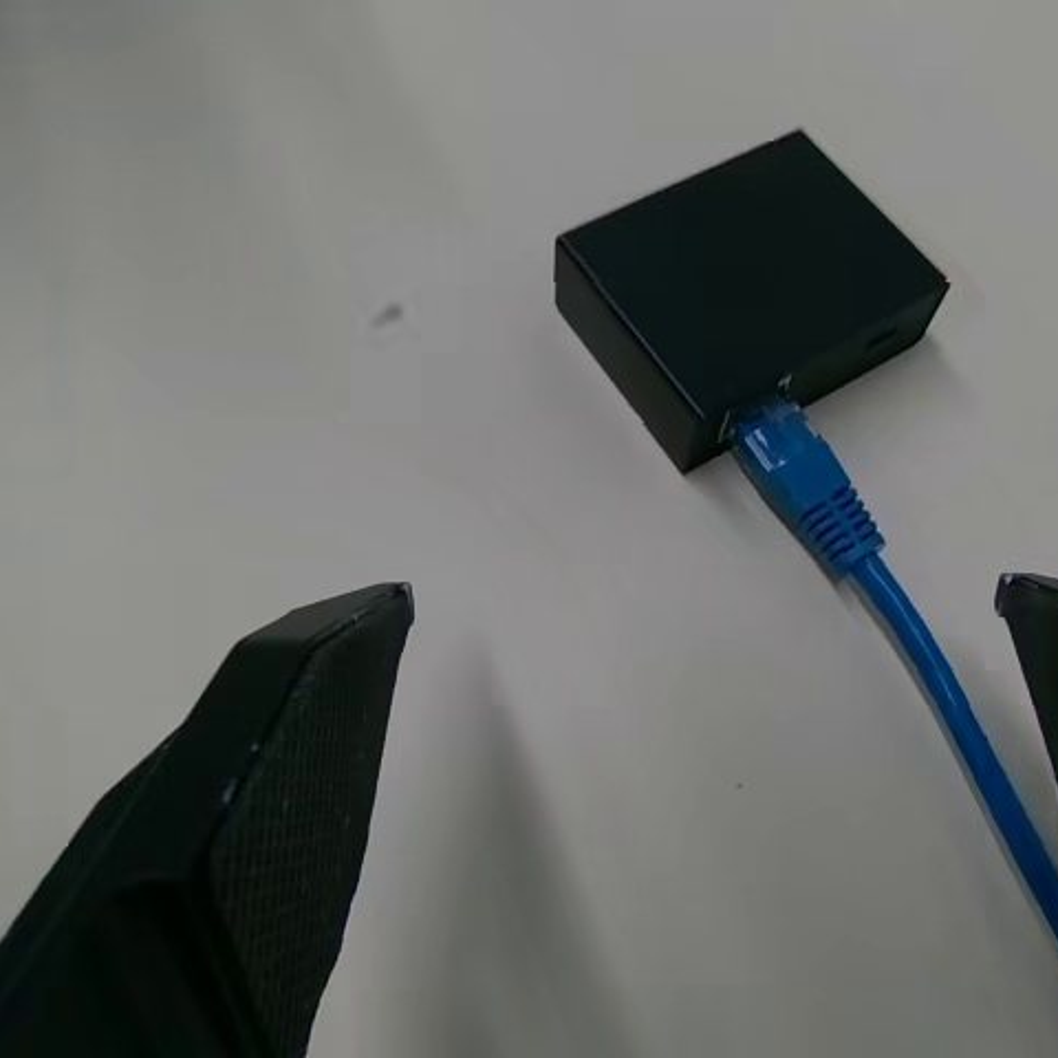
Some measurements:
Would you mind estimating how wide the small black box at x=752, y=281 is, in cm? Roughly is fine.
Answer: 6 cm
